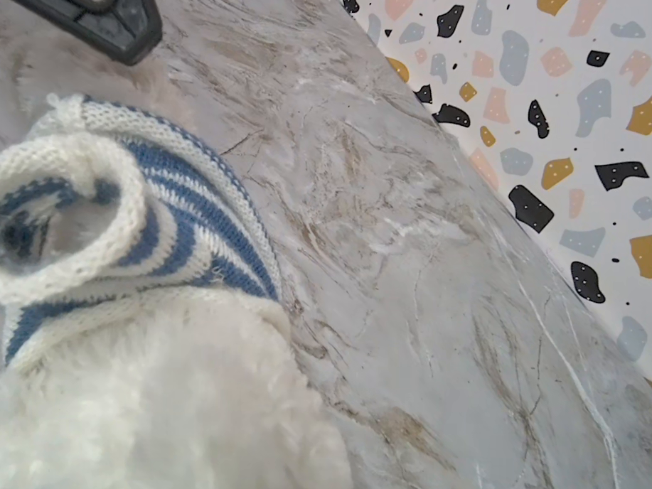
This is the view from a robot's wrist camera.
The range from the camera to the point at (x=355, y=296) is 416 millimetres.
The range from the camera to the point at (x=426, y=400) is 397 millimetres.
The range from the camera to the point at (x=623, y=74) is 577 millimetres.
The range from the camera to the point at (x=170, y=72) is 442 millimetres.
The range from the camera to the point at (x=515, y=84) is 643 millimetres.
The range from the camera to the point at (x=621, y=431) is 507 millimetres.
